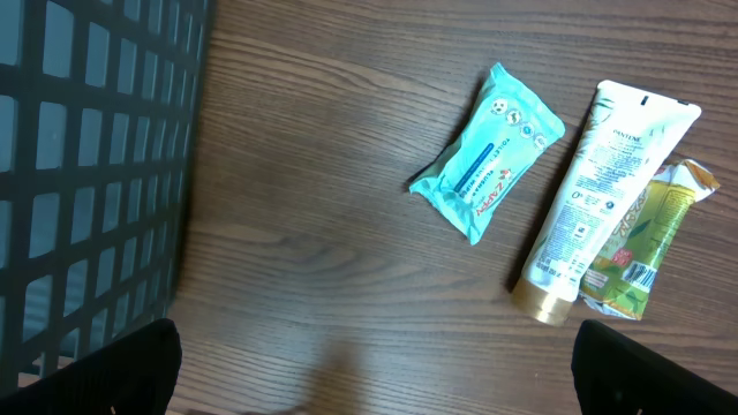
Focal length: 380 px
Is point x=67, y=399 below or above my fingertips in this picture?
Below.

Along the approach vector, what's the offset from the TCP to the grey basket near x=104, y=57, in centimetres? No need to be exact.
12 centimetres.

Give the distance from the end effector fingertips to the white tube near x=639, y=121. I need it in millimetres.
327 millimetres.

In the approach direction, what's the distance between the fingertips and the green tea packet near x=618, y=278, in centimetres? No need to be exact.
18 centimetres.

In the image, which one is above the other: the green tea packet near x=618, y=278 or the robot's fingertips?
The green tea packet near x=618, y=278.

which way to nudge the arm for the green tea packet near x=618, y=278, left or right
Right.

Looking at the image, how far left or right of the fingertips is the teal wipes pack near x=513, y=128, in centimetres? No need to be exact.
Right 12 centimetres.

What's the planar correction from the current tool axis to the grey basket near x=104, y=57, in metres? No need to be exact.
Left 0.12 metres, then up 0.06 metres.

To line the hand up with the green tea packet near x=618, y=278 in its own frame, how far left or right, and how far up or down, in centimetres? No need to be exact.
Right 20 centimetres, then down 11 centimetres.

